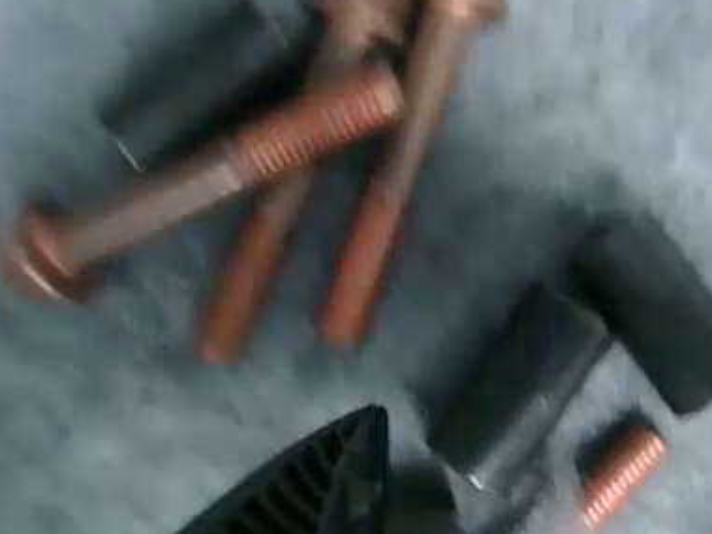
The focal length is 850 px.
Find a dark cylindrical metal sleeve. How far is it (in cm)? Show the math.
Position in the image: (491, 433)
Endpoints: (462, 475), (579, 304)
Apparent span = sqrt((579 - 462)**2 + (475 - 304)**2) = 207 px
True span ~ 3.3 cm
Distance = focal length * true span / apparent span = 850 * 3.3 / 207 = 13.6 cm
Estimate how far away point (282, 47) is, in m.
0.140
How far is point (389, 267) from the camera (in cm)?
14.7
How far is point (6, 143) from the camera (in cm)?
15.1
